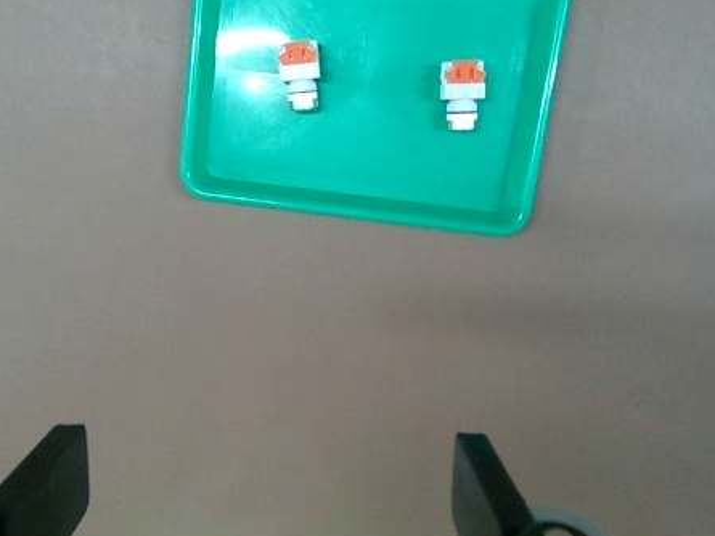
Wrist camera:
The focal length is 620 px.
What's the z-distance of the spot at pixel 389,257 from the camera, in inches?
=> about 25.0 in
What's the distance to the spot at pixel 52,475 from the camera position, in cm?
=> about 12.9 cm
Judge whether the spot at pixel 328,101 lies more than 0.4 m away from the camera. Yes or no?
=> yes
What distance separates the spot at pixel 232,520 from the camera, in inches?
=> about 27.9 in
